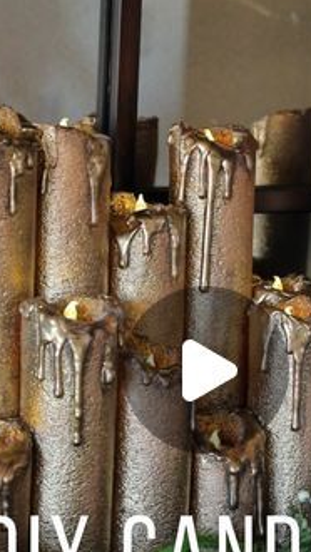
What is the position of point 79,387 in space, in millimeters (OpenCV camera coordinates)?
(-45, 66, 912)

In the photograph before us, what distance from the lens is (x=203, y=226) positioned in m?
0.99

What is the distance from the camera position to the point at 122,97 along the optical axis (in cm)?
102

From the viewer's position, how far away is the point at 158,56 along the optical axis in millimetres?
1051

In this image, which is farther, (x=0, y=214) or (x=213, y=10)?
(x=213, y=10)

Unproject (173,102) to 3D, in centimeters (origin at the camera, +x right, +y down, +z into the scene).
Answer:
(1, -12, 107)

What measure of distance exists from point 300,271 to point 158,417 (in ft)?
0.82

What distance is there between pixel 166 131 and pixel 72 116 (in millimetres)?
74

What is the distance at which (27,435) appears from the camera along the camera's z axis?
3.04ft

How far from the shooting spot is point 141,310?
97 cm

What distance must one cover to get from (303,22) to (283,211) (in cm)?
14

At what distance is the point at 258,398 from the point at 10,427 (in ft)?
0.59

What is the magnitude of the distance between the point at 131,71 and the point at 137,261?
14cm

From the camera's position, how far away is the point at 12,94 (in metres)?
0.99

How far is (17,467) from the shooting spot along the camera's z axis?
2.98 ft

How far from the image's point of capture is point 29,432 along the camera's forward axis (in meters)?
0.93

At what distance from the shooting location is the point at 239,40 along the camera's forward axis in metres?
1.10

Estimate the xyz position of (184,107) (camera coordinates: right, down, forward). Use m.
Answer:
(0.02, -0.12, 1.08)

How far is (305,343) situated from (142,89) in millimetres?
206
